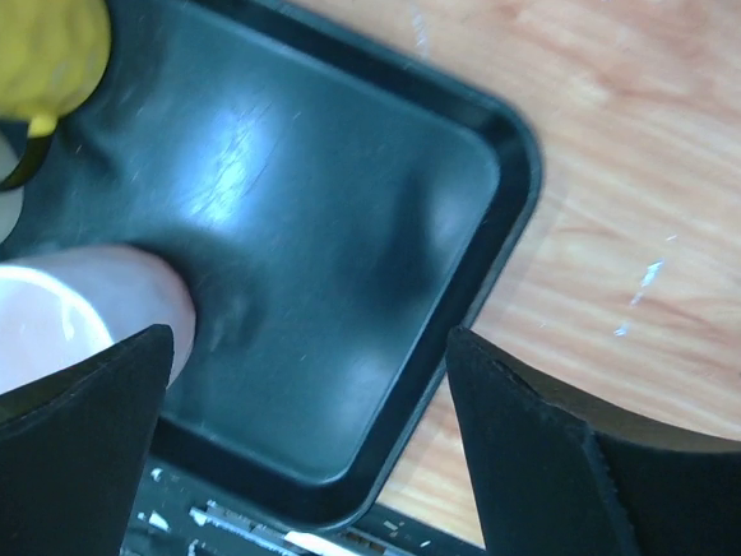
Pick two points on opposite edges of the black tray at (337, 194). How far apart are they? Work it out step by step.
Real size ≈ 23.2 cm
Opposite edges: (157, 431), (342, 29)
Size in pixels = √((342 - 157)² + (431 - 29)²) = 443 px
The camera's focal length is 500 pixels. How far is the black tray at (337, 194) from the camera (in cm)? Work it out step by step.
Depth = focal length · real size / size in pixels = 500 · 23.2 / 443 = 26.2 cm
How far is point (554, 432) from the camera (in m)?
0.081
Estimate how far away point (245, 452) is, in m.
0.285
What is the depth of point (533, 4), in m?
0.225
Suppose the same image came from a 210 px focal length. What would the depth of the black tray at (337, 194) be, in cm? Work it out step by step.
Depth = focal length · real size / size in pixels = 210 · 23.2 / 443 = 11.0 cm
